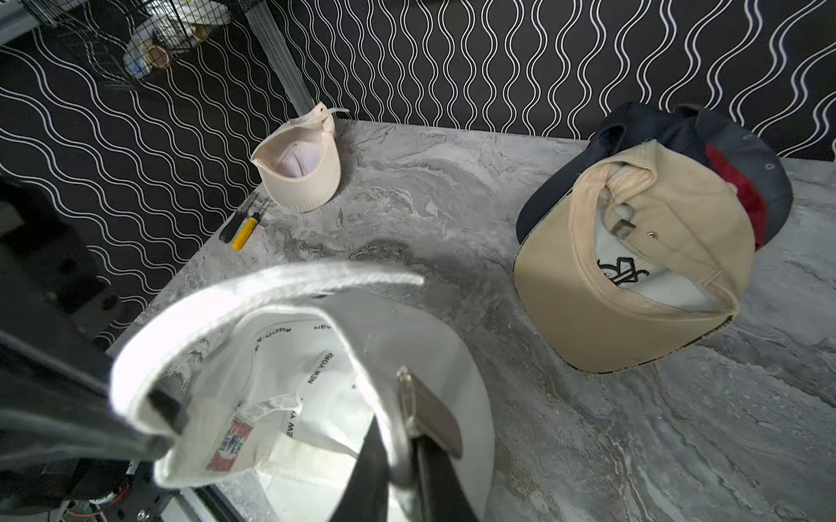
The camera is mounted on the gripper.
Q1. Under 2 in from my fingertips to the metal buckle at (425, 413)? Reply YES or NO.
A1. YES

